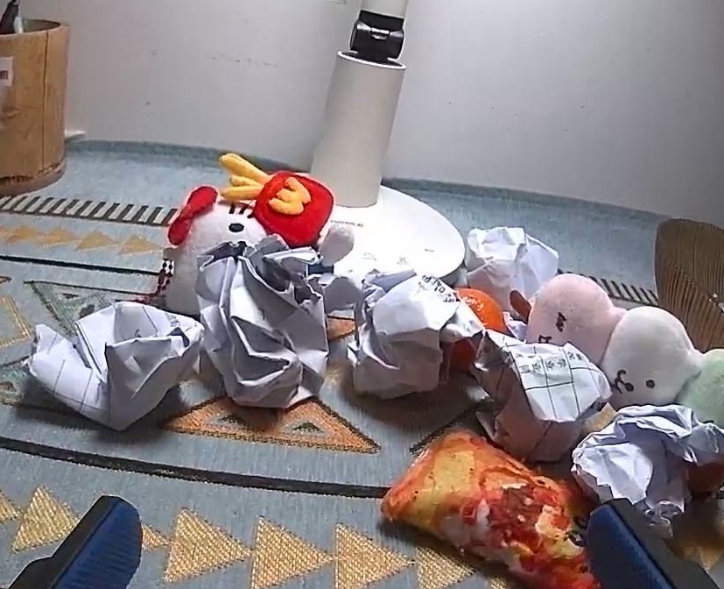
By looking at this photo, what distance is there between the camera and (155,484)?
0.557 feet

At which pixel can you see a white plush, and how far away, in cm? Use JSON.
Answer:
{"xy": [650, 348], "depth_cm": 18.7}

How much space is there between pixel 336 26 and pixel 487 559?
1.203ft

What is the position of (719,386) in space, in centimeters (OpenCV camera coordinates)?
(13.7, 3.2, 17.1)

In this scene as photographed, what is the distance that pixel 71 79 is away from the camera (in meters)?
0.373

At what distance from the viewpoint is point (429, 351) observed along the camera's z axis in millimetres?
210

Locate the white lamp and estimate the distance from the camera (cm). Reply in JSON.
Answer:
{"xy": [375, 110], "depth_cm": 33.5}

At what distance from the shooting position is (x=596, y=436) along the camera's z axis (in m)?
0.169

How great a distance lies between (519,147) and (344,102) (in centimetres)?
17.4

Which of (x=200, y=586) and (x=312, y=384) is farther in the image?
(x=312, y=384)

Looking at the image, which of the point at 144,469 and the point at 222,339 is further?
the point at 222,339

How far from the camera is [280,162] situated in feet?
1.398

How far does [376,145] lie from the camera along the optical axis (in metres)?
0.350

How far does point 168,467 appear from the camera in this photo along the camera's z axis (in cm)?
17.7

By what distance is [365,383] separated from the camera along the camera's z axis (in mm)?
224

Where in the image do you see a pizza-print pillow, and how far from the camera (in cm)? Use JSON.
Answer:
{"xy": [498, 523], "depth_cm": 16.2}

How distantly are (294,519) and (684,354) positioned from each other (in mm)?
159

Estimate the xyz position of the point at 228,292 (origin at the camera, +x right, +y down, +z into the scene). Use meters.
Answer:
(-0.051, -0.001, 0.203)

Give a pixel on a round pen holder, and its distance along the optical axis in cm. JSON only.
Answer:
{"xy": [12, 103], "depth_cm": 29.6}

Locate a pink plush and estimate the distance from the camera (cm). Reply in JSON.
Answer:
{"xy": [567, 312], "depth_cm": 20.8}

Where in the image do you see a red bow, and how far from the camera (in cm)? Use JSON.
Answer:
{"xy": [191, 216], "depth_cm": 24.1}
